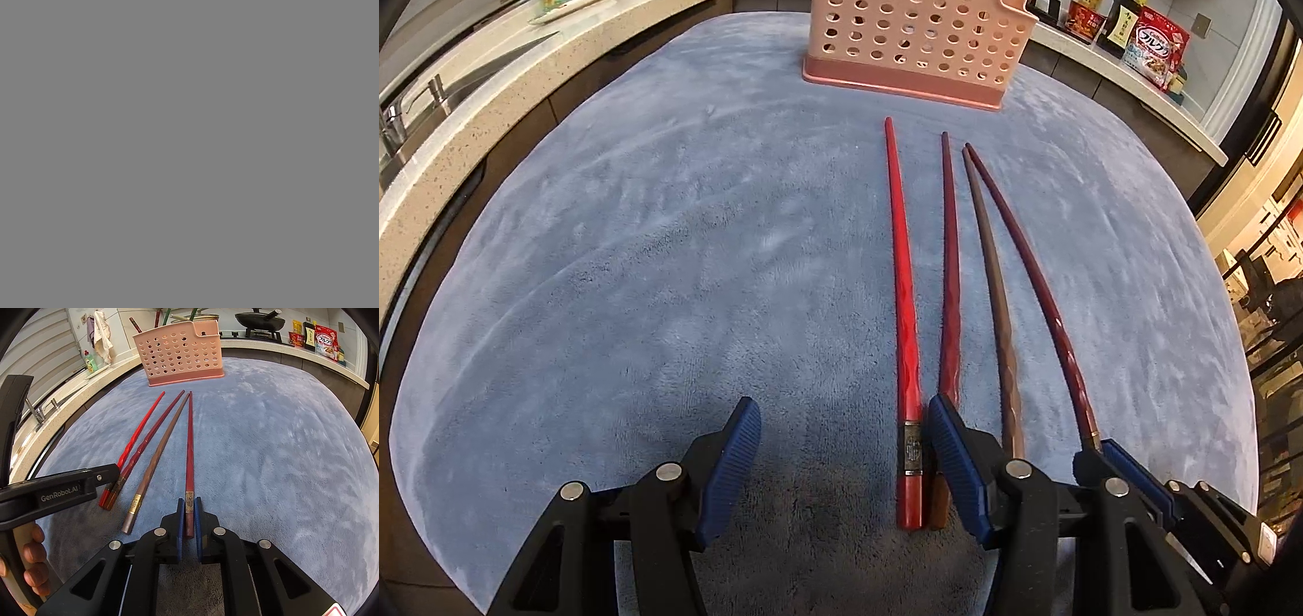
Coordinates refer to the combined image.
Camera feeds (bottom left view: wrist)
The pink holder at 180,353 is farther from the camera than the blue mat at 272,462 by 0.11 m.
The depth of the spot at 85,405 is 0.38 m.
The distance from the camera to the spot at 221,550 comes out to 0.06 m.
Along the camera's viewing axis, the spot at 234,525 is 0.11 m out.
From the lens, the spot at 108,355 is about 0.61 m away.
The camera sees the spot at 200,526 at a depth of 0.08 m.
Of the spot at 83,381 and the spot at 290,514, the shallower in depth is the spot at 290,514.
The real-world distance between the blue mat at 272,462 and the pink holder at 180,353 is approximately 0.28 m.
